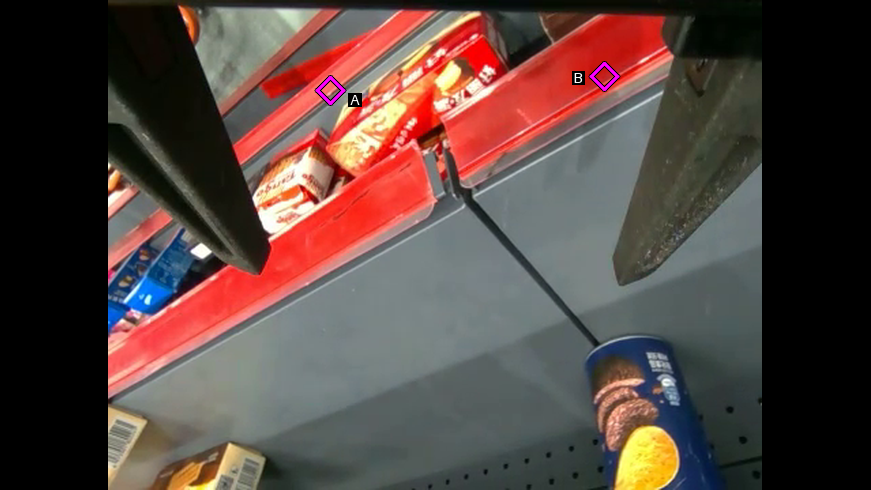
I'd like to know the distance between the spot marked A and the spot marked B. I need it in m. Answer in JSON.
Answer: {"answer_m": 0.517}
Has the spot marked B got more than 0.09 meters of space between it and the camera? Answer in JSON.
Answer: {"answer": true}
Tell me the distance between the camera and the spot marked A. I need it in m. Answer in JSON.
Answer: {"answer_m": 0.633}
